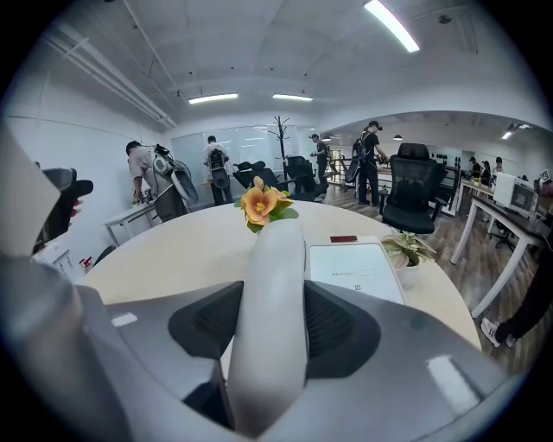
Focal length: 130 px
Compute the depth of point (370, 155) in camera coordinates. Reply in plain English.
Approximately 2.02 meters.
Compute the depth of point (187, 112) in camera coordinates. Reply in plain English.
Approximately 2.91 meters.
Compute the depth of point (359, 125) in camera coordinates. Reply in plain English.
Approximately 3.32 meters.
